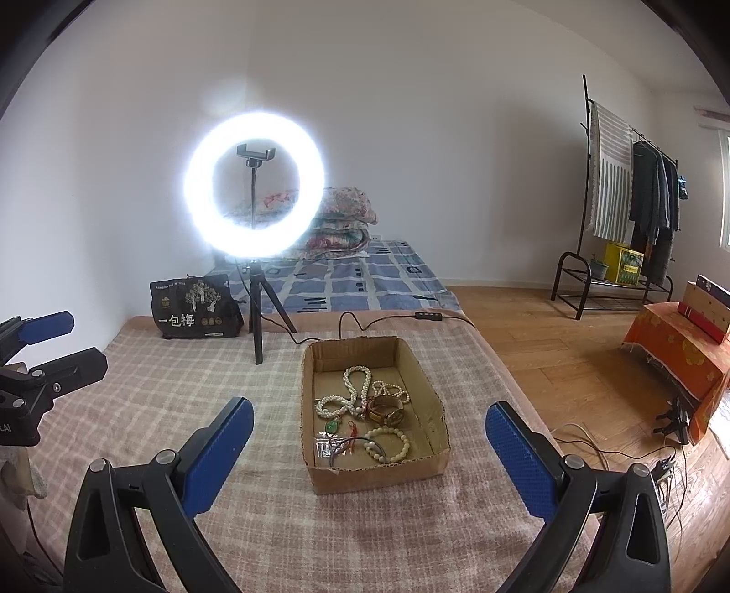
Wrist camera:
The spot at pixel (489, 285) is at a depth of 190 cm.
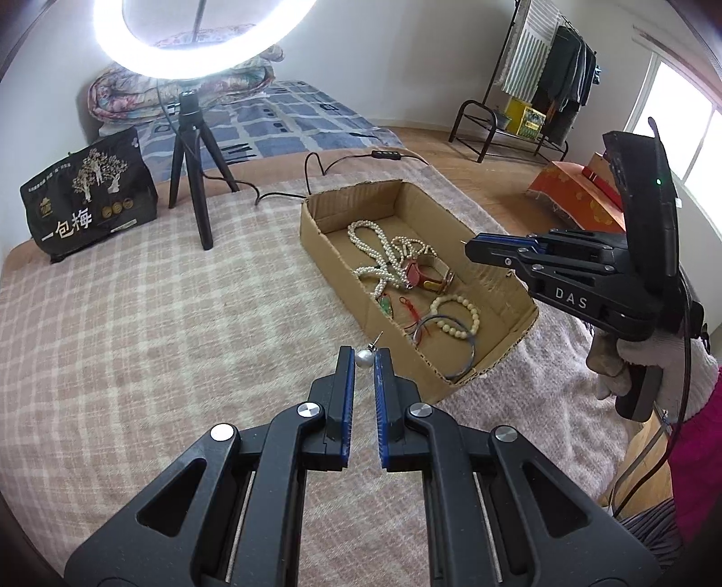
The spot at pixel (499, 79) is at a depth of 129 cm.
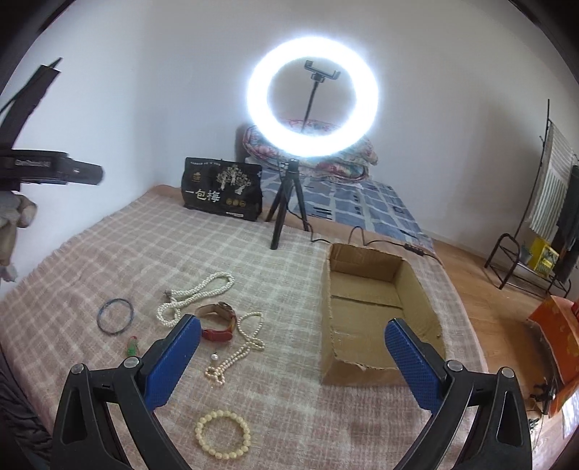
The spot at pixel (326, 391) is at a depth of 23 cm.
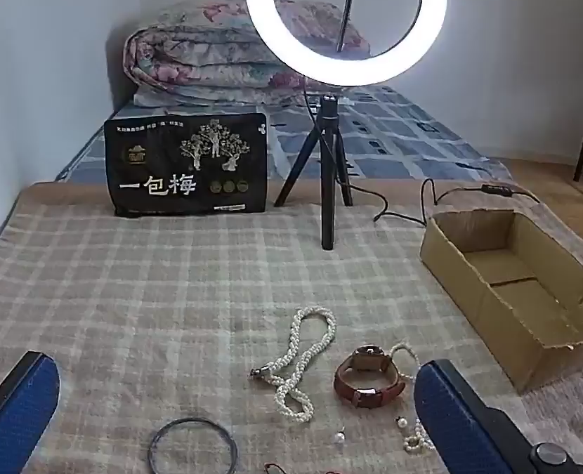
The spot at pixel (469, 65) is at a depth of 177 cm.
